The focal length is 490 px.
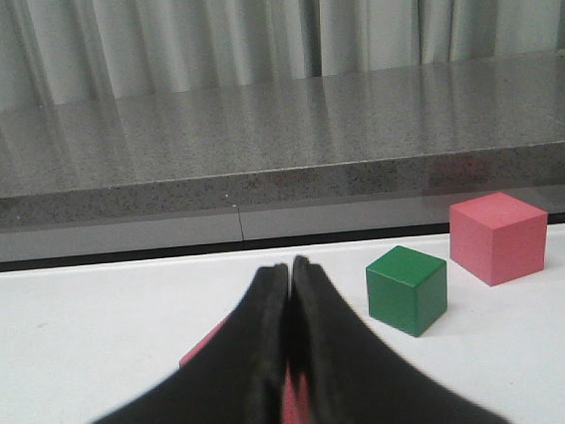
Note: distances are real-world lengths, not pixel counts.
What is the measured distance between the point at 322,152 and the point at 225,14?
2.158 ft

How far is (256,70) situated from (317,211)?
67.2 cm

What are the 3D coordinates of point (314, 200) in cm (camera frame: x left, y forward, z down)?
(-3.5, 54.2, -1.3)

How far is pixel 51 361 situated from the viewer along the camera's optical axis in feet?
1.426

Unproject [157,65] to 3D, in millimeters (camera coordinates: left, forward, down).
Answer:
(293, 1140, -345)

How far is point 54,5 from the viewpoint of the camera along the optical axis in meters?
1.074

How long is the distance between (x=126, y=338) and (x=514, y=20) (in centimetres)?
106.0

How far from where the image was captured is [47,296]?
53.5cm

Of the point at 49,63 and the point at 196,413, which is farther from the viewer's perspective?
the point at 49,63

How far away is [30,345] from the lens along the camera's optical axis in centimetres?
45.9

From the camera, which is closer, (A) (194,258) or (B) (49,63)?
(A) (194,258)

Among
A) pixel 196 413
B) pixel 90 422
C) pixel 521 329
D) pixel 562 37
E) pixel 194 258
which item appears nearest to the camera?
pixel 196 413

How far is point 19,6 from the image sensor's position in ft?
3.564

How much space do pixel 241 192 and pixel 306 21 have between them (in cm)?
67.7

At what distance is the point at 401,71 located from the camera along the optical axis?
1030 mm

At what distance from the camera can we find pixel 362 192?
1.749 feet

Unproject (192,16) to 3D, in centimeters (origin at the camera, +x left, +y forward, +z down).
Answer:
(20.2, 108.7, -44.1)

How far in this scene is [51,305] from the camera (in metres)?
0.518

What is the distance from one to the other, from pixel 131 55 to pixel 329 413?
46.49 inches

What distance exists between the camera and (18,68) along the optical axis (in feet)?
3.718

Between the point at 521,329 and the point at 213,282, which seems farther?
the point at 213,282

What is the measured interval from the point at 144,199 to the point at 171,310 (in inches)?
5.43

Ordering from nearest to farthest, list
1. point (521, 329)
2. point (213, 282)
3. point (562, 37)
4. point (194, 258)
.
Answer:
point (521, 329) < point (213, 282) < point (194, 258) < point (562, 37)
